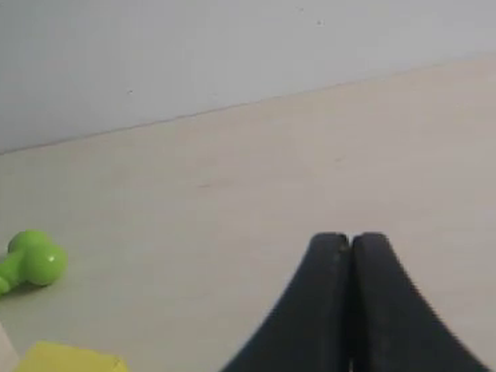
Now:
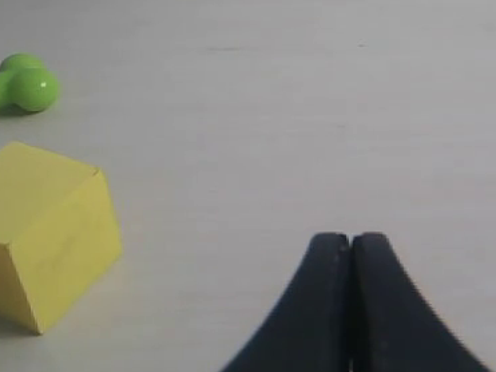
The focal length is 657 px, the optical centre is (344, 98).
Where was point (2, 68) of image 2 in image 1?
[11, 249]
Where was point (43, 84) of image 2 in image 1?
[51, 258]
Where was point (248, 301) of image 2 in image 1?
out of view
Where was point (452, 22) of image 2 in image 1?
[416, 121]
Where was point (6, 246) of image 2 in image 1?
out of view
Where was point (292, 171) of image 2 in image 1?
hidden
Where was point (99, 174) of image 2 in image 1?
[120, 364]
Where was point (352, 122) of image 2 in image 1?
hidden
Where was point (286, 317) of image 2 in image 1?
on the gripper
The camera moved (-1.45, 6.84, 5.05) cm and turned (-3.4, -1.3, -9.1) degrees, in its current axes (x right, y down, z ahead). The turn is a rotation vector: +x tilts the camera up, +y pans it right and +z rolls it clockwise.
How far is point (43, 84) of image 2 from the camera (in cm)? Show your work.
Match in image 1: (51, 258)
Lens distortion: small
Without the rotation = (51, 258) rotated by (3.4, 1.3, 9.1) degrees = (54, 170)
Disparity in y = 170 - 84 = 86 px
Pixels from centre = 170 - 98 = 72 px
Depth = (focal length * move down - pixels from centre * move ahead) / disparity = (657 * 6.84 - 72 * 5.05) / 86 = (4493.88 - 363.6) / 86 = 4130.28 / 86 = 48.0 cm
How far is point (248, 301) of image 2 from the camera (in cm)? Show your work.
Match in image 1: out of view, so can't triangulate
Estimated depth ~ 34.1 cm
